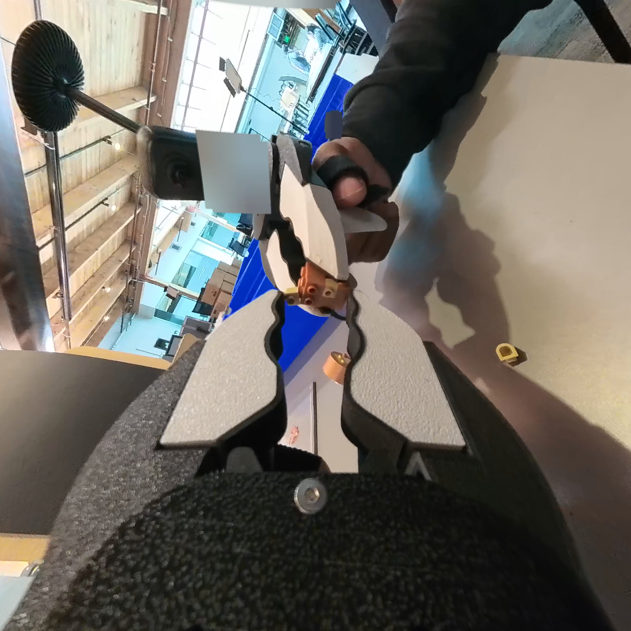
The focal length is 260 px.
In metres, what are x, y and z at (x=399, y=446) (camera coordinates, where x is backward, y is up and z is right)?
(-0.062, -0.031, 0.020)

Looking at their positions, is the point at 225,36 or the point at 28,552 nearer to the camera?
the point at 28,552

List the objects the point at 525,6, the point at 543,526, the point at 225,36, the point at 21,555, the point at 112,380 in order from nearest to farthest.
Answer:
1. the point at 543,526
2. the point at 525,6
3. the point at 21,555
4. the point at 112,380
5. the point at 225,36

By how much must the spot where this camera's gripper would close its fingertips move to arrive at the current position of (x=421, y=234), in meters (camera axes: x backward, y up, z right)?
(-0.101, 0.064, 0.099)

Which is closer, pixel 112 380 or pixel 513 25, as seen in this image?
pixel 513 25

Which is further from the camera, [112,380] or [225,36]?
[225,36]

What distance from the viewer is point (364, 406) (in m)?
0.07

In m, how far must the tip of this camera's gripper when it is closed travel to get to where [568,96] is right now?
0.20

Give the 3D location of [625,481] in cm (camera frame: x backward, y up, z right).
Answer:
(-9.3, -5.8, 10.8)

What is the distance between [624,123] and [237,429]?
0.23 m

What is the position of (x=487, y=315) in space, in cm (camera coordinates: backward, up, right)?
(-16.0, 0.0, 10.4)

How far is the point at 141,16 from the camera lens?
3907 millimetres

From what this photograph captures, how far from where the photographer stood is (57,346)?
4490mm

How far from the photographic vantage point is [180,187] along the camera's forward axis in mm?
193

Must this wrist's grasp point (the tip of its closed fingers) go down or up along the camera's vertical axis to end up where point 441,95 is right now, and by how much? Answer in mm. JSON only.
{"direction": "up", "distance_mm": 187}

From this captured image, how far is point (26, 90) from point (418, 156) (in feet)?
5.42

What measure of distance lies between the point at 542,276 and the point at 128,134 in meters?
6.61

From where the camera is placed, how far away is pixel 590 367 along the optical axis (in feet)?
0.36

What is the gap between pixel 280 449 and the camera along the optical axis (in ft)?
0.38

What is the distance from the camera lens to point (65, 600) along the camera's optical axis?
3.8cm

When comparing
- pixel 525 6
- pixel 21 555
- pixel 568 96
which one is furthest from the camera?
pixel 21 555

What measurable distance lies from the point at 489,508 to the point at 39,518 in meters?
0.64

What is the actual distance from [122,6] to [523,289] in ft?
19.28

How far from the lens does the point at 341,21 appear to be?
3551 millimetres

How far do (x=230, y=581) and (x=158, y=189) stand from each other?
0.22 metres

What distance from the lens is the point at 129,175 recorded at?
4.90 meters

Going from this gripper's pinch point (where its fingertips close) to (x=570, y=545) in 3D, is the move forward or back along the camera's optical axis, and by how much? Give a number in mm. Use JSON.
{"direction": "back", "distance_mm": 96}
